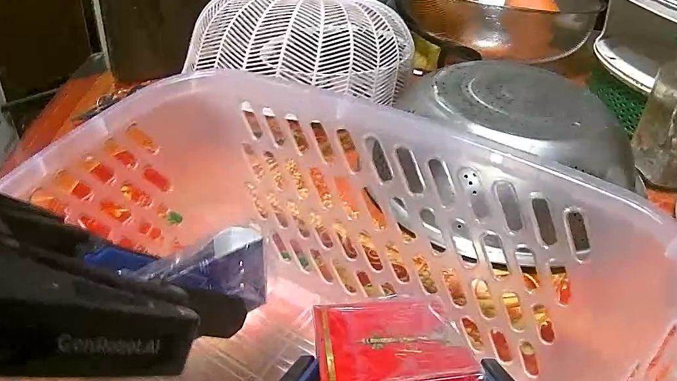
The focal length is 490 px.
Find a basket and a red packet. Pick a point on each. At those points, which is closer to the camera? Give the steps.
Basket: at (561, 277), depth ≈ 21.1 cm
Red packet: at (398, 369), depth ≈ 12.8 cm
Compare the depths: 12.8 < 21.1
Closer: red packet
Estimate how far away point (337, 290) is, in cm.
29.1
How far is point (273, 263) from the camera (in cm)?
31.0
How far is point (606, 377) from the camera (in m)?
0.199
